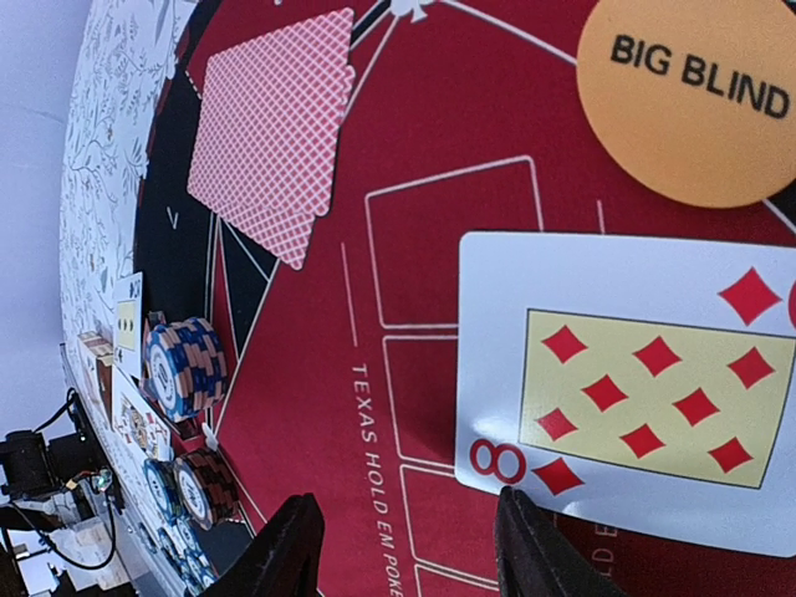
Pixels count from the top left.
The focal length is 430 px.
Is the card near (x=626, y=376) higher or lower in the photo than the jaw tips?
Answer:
Higher.
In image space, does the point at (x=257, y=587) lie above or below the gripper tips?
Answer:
Below.
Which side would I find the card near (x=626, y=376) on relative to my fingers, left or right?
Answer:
Right.
